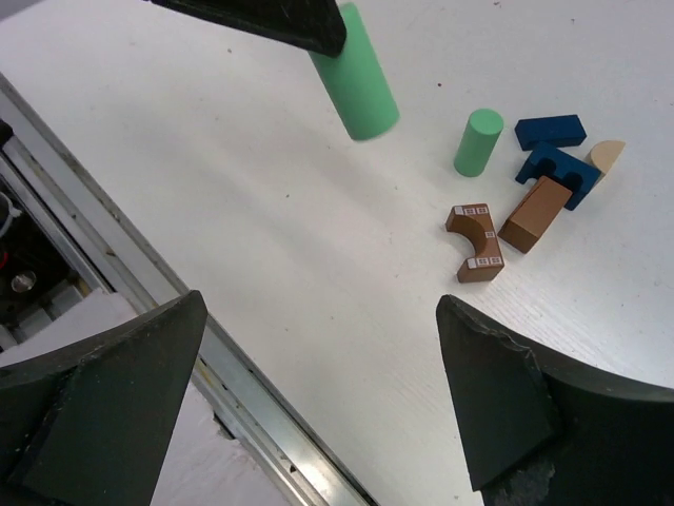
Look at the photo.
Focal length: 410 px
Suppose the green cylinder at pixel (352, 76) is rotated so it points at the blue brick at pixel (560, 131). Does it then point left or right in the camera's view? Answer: right
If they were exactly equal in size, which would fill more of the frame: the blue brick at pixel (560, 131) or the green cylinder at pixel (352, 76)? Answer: the green cylinder
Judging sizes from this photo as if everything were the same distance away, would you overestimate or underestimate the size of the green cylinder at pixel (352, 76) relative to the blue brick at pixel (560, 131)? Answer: overestimate
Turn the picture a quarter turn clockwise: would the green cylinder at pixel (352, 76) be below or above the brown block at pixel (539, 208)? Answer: above
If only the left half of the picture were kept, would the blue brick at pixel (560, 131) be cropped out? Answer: yes
